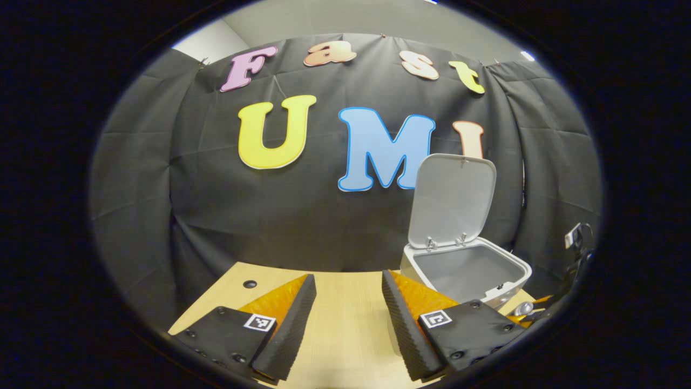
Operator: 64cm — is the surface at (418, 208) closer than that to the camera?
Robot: yes
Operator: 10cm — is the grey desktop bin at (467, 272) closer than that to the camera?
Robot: no
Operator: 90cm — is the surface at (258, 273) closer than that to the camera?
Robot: yes
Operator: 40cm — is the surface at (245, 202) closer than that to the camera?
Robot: no
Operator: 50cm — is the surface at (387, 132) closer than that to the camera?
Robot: no
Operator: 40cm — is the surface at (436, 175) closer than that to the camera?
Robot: yes
